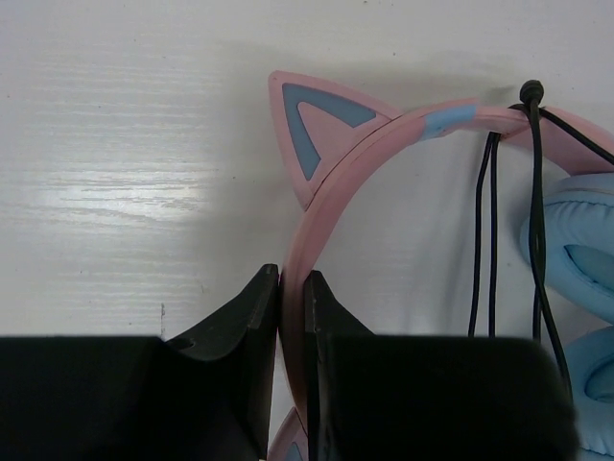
1. Is the spot at (x=287, y=80) more than 3 inches from where the picture was taken?
Yes
2. What's the depth to the spot at (x=264, y=435) (inches)?
4.2
3. How long would a straight line from the spot at (x=436, y=14) to the spot at (x=538, y=323) be (inches)?
6.6
4. Looking at this photo, what's the depth of the spot at (x=361, y=78) (inches)?
6.8
